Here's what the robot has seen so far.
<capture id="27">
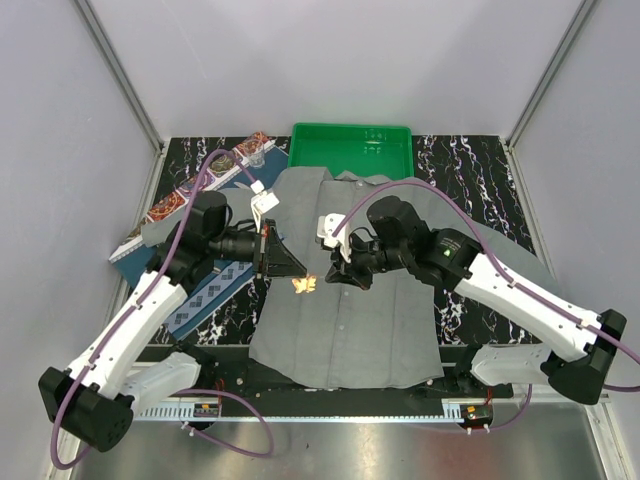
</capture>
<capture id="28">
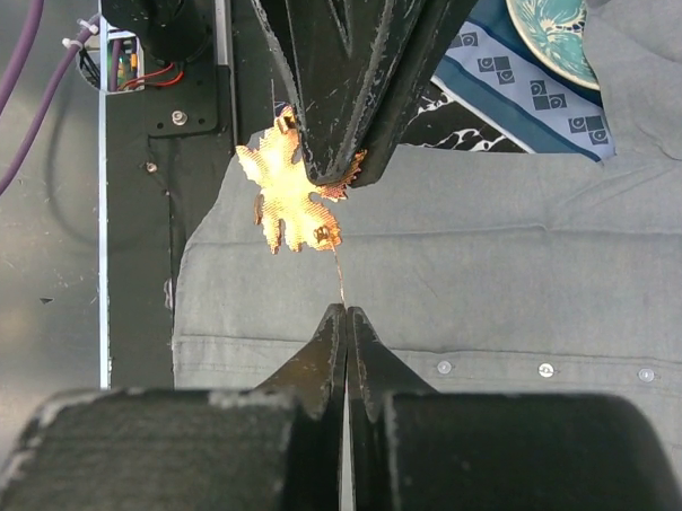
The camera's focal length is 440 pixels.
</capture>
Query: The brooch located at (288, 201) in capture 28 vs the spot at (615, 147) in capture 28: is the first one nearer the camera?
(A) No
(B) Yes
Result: B
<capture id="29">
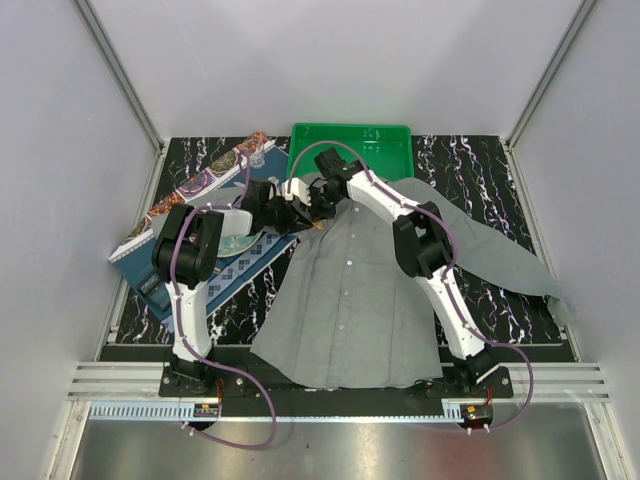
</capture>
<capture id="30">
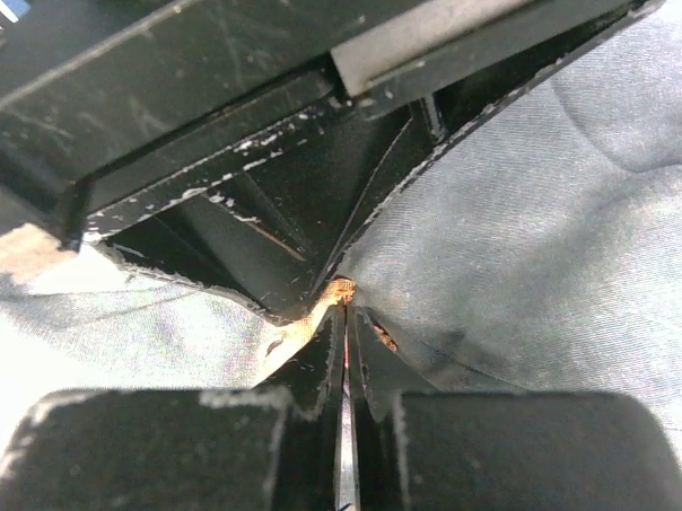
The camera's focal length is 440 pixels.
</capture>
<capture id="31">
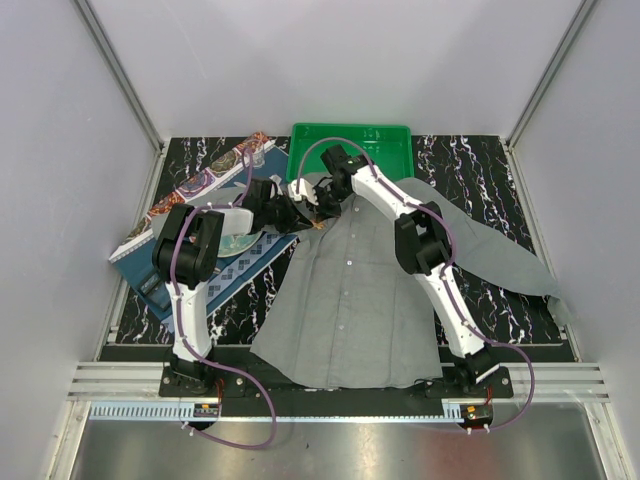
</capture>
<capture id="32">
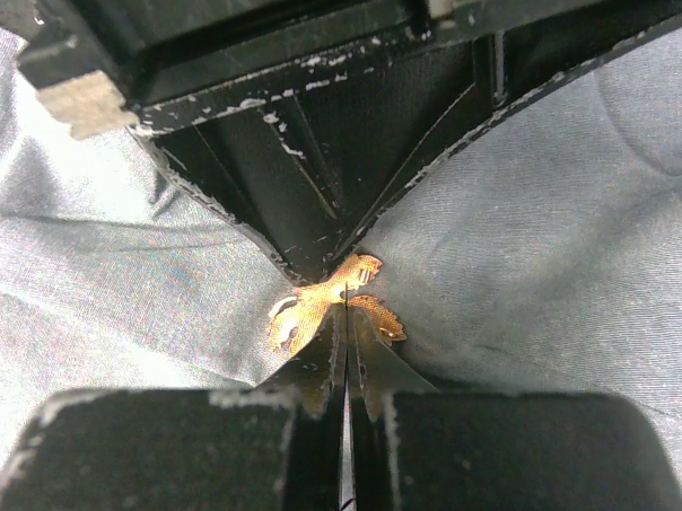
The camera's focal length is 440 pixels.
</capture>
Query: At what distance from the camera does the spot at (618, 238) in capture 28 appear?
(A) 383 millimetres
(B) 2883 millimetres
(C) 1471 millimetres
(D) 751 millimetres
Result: A
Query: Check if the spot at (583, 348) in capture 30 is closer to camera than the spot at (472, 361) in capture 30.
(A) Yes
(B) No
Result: A
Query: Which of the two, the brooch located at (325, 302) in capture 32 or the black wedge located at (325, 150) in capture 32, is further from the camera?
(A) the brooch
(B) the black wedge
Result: A
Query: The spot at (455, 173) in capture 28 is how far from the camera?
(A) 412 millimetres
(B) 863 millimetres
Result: A
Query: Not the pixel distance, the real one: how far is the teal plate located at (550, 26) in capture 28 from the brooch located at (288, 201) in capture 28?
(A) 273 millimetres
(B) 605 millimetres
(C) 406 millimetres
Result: C
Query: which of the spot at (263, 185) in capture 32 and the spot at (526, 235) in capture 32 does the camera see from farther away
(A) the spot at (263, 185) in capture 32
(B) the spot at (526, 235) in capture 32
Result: B
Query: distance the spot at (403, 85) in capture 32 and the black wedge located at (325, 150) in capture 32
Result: 21 millimetres
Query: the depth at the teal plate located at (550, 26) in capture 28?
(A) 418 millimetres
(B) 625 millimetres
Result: A
